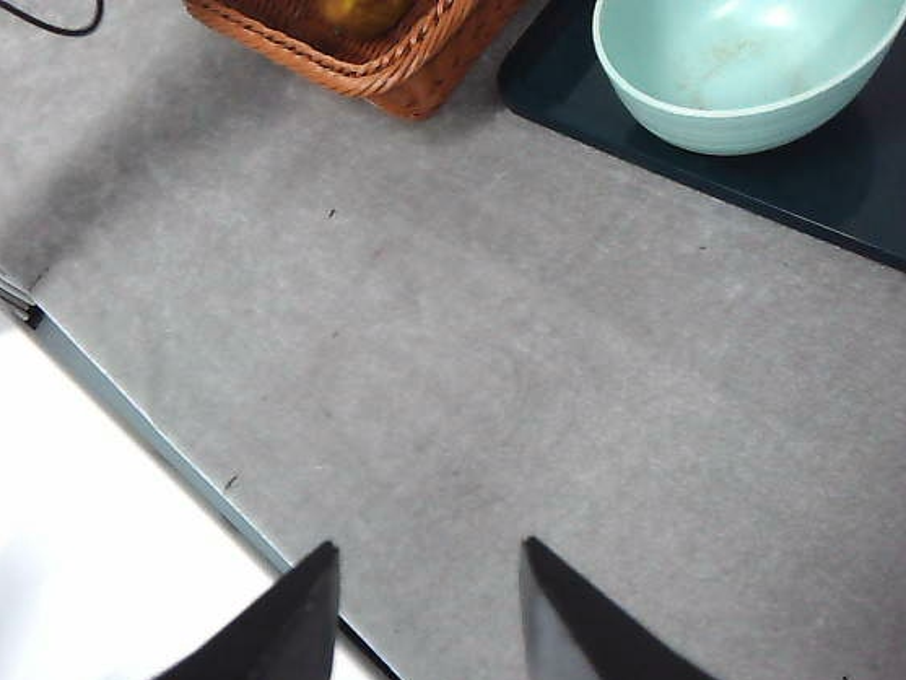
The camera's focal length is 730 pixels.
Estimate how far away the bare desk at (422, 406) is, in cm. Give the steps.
Physical size ≈ 25.4 cm
Edge pixels: (274, 559), (646, 175)
Size in pixels = √((646 − 274)² + (559 − 175)²) = 535 px
Distance = focal length × physical size ÷ size in pixels = 730 × 25.4 ÷ 535 = 34.7 cm
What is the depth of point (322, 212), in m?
0.413
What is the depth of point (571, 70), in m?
0.385
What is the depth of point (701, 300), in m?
0.318
